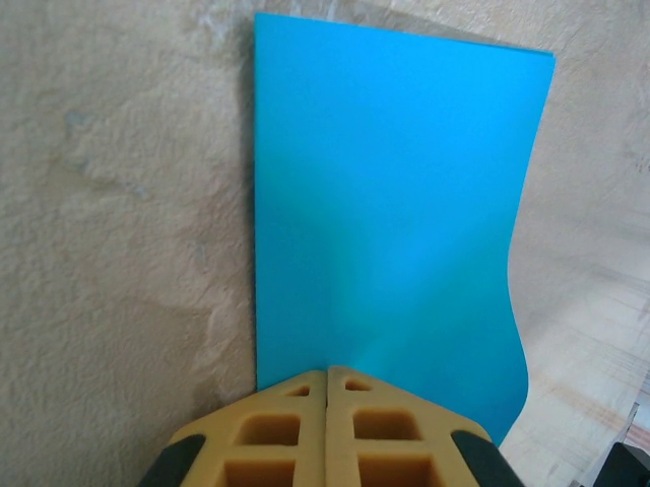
Operator: I need to know: is the sheet seen at (395,183) nearer the camera than the point at (550,67) is?
Robot: yes
Operator: Is the point at (125,367) at less than 9.6 cm from the camera?
Robot: yes
Operator: Tell me the distance from the viewpoint to the point at (293,329). Answer in a sentence.
Robot: The depth is 8.1 cm.
Operator: What distance separates the point at (337,216) from the camera? Tell me briefly.
Robot: Maybe 7.9 cm.
Operator: I'd like the distance from the camera to the point at (323,451). Tell me briefly.
Robot: 5.9 cm or so.
Operator: What distance is the point at (183,301) from the camera at? Tell me briefly.
Robot: 6.4 cm, roughly.
Operator: What depth would a depth sensor at the camera report for the point at (289,403)? Answer in a sentence.
Robot: The depth is 7.4 cm.
